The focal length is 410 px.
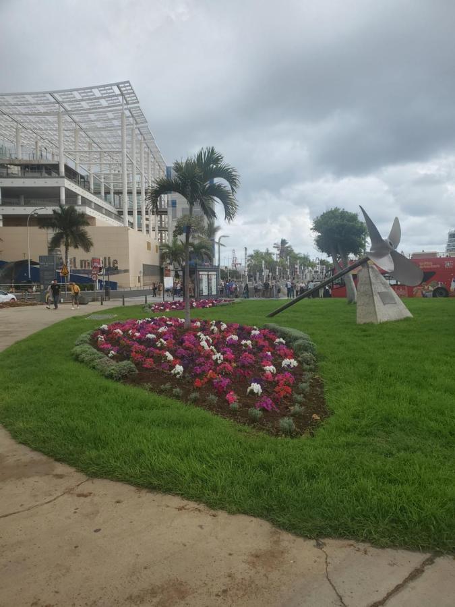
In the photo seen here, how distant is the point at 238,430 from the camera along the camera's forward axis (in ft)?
13.2

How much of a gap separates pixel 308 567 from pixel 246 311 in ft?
43.4

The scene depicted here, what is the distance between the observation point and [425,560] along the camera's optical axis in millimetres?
2236

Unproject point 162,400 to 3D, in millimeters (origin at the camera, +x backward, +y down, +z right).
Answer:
(-4887, 1172, -779)

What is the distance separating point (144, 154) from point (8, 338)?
7284cm

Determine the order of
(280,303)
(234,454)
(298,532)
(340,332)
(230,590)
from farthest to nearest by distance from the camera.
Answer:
(280,303) > (340,332) > (234,454) > (298,532) > (230,590)

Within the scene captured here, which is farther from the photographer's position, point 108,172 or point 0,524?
point 108,172

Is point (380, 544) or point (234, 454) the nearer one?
point (380, 544)

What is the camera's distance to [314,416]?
438cm

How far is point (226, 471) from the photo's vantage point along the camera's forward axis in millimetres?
3090

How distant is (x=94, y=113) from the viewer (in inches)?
2229

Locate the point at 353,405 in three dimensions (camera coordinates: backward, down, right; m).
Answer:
(-4.47, 1.12, 1.39)

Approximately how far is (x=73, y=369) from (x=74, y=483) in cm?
366

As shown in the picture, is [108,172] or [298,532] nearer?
[298,532]

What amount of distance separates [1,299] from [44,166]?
32.5 metres

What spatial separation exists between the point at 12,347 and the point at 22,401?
5.23 metres

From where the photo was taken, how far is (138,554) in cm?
231

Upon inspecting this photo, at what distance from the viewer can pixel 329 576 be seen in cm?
212

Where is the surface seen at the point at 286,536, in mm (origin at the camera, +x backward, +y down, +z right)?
(-2443, 1401, 357)

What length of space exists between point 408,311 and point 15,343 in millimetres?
10574

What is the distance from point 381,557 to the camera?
2262 mm

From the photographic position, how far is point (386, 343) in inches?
301

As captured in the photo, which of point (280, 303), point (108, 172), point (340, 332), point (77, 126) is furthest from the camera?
point (108, 172)
